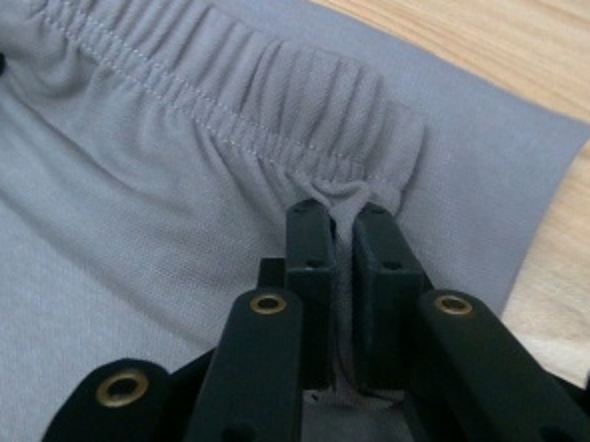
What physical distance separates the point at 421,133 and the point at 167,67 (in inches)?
2.66

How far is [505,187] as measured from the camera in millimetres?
100

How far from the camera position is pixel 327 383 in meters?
0.078

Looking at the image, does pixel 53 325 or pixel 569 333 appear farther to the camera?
pixel 569 333

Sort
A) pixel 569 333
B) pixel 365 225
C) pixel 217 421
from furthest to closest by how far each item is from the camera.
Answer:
1. pixel 569 333
2. pixel 365 225
3. pixel 217 421

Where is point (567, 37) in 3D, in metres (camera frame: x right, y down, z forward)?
(0.098, -0.066, 0.156)

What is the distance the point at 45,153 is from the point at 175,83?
38mm

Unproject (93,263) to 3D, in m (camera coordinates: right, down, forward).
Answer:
(-0.045, 0.009, 0.097)

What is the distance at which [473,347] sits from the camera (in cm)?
6.0

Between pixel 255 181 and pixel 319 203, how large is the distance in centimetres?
1.6

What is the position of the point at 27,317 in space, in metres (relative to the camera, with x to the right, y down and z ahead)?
(-0.058, 0.021, 0.093)

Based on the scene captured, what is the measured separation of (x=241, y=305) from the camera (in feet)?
0.222

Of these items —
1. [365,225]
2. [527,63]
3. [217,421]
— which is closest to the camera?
[217,421]

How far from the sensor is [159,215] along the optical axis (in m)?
0.100

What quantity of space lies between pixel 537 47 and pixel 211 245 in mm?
136

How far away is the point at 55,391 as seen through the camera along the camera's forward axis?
0.285 feet

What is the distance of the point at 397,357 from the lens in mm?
76

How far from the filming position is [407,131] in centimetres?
10.4

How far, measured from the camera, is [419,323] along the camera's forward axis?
0.069 meters

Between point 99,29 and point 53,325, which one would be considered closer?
point 53,325

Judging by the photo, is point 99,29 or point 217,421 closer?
point 217,421

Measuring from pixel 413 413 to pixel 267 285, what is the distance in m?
0.033

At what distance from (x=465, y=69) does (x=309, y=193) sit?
0.087 metres
